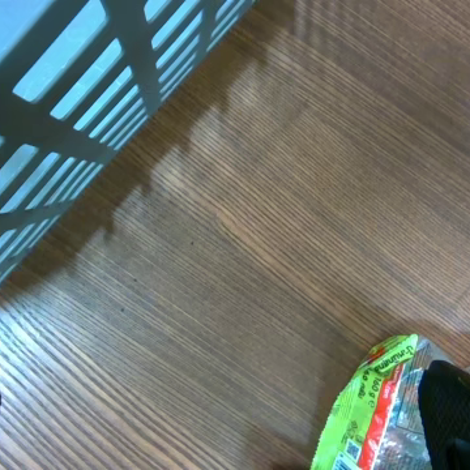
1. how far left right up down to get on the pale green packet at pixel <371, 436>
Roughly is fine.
Right 10 cm, then down 15 cm
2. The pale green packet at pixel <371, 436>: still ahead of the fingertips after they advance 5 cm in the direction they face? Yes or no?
Yes
